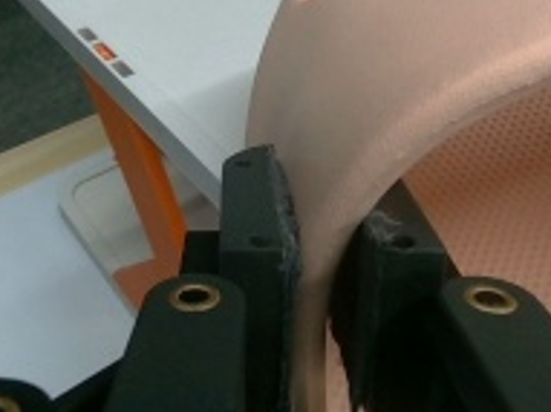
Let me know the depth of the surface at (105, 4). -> Looks like 25 centimetres.
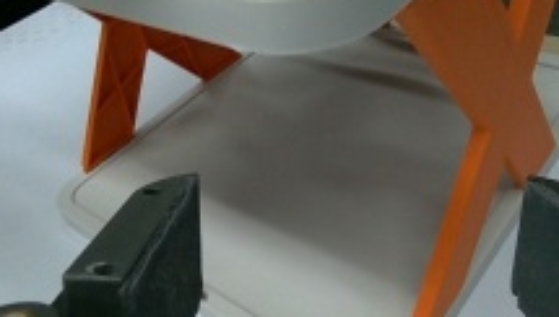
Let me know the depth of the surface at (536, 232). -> Looks like 9 centimetres.
